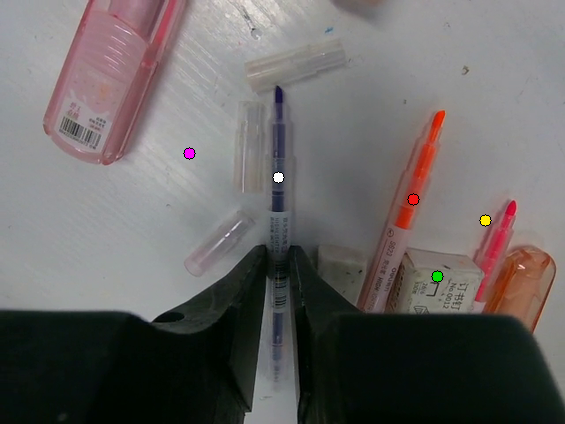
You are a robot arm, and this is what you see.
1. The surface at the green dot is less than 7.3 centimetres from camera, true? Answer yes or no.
no
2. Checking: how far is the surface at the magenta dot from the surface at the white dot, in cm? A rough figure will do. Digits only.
4
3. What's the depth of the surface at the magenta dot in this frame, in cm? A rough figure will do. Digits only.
13
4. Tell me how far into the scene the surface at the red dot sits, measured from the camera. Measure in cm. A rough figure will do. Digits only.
14
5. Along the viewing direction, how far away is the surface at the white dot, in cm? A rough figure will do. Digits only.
14
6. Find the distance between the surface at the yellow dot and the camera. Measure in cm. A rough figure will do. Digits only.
14
